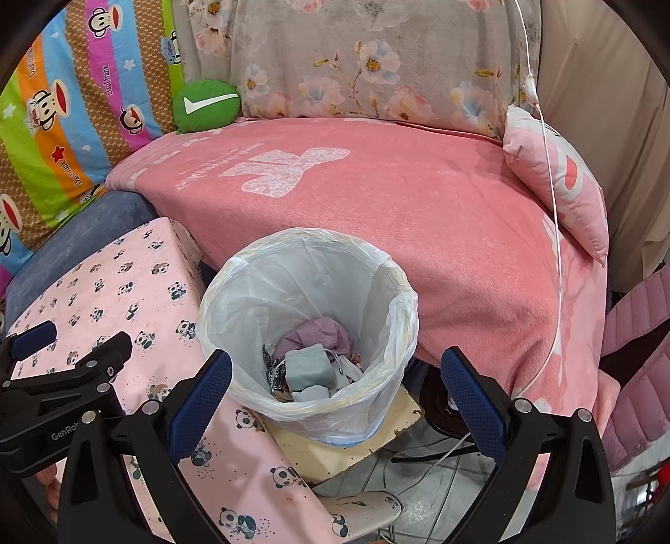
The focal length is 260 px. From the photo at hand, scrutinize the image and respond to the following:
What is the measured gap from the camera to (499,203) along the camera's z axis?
0.399 m

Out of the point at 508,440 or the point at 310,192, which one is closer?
the point at 508,440

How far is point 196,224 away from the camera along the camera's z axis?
1.700ft

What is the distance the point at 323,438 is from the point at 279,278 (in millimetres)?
238

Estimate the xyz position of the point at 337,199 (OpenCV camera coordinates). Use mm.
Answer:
(1, -133, 405)

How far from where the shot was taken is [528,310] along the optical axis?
10.28 inches

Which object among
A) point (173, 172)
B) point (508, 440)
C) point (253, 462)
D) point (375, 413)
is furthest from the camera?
point (173, 172)

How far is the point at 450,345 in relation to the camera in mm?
341

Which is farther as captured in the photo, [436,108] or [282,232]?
[436,108]

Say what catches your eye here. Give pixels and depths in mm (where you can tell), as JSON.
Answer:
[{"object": "white plastic bag", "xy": [394, 318], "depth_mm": 269}, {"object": "beige board", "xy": [335, 452], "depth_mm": 377}, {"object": "pink pillow", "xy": [561, 176]}, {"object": "white cable", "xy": [553, 209]}]

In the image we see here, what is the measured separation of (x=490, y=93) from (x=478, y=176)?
420 mm

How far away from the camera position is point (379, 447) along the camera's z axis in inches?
15.04

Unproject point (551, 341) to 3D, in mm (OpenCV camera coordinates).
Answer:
(284, 79, 250)

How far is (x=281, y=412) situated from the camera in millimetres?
199

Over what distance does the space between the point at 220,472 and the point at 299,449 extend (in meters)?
0.246

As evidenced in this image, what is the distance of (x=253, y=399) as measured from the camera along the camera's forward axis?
0.672 ft

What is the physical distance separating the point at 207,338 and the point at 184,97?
1265 millimetres

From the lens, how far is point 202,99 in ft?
2.890
